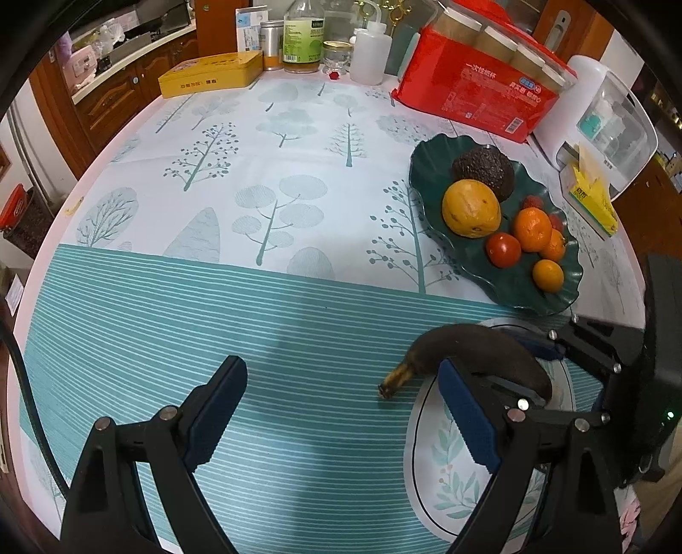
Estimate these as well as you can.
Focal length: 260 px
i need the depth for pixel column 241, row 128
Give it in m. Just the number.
0.263
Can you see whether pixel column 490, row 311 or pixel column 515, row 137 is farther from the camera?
pixel column 515, row 137
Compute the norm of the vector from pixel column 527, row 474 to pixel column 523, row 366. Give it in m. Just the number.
0.125
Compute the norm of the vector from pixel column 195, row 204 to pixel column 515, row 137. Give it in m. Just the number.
0.534
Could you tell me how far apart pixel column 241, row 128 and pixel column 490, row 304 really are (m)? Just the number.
0.334
